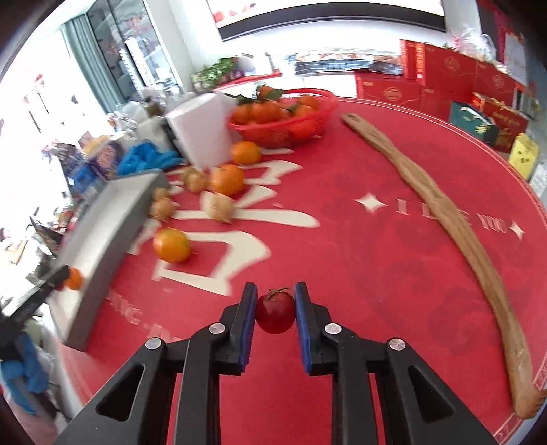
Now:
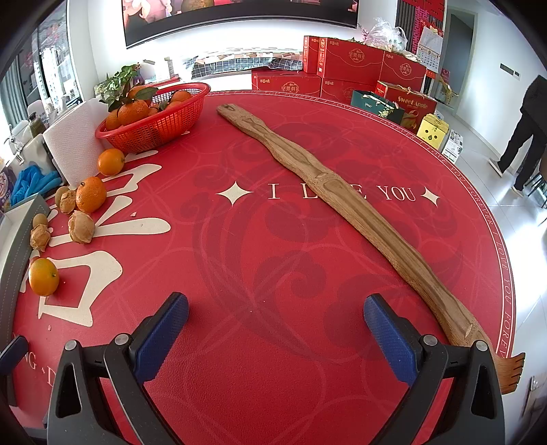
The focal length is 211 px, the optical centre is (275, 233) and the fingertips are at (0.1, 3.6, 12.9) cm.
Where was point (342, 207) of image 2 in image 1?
[452, 230]
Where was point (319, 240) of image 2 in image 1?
[432, 254]
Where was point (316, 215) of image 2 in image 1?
[431, 233]
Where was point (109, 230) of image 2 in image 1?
[250, 215]
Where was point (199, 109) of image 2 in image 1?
[329, 117]
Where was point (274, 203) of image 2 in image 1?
[401, 217]
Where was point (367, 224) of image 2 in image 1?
[468, 247]
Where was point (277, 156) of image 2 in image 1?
[404, 175]
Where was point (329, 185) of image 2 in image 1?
[443, 208]
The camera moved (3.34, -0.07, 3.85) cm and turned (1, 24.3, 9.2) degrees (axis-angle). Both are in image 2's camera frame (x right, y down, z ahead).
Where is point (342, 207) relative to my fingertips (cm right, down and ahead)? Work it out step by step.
Same point in image 1: (452, 230)
Lens distortion: too large to triangulate
Depth by eye ≈ 14.8 cm
Right of the camera ≈ 4.9 cm
Down from the camera ≈ -1.9 cm
From the fingertips = (right, down, depth) − fingertips = (4.9, -1.9, 14.8) − (0.1, 3.6, 12.9) = (4.8, -5.5, 1.9) cm
If I closed now, would that point be between the fingertips? no
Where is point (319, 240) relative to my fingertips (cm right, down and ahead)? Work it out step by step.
Same point in image 1: (432, 254)
Lens distortion: too large to triangulate
Depth by eye ≈ 13.9 cm
Right of the camera = (x − centre x) × depth ÷ focal length = (319 − 275) × 13.9 ÷ 211 = 2.9 cm
Down from the camera = (y − centre y) × depth ÷ focal length = (240 − 233) × 13.9 ÷ 211 = 0.5 cm
From the fingertips = (right, down, depth) − fingertips = (2.9, 0.5, 13.9) − (0.1, 3.6, 12.9) = (2.8, -3.1, 1.0) cm
If I closed now, would that point be between the fingertips? no
